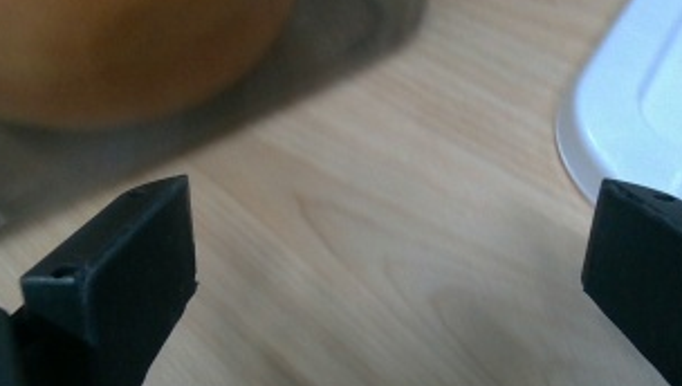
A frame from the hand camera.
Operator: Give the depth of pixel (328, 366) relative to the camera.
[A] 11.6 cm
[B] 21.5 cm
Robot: A
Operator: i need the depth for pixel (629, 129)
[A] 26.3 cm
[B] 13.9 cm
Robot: B
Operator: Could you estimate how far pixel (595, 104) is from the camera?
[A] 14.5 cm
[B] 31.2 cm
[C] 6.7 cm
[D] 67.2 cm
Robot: A
